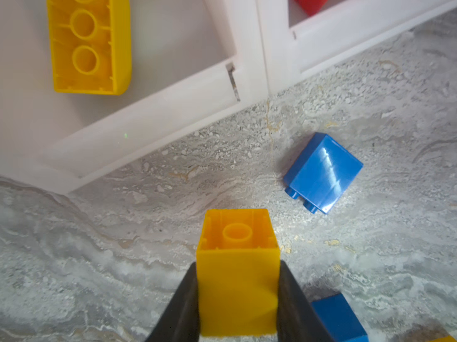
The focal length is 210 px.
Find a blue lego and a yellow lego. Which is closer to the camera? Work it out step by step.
Blue lego: at (326, 168), depth ≈ 13.0 cm
Yellow lego: at (239, 249), depth ≈ 7.9 cm
Comparison: 7.9 < 13.0
Closer: yellow lego
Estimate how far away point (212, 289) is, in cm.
8.0
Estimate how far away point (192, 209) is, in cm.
14.7
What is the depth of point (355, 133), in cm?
14.4
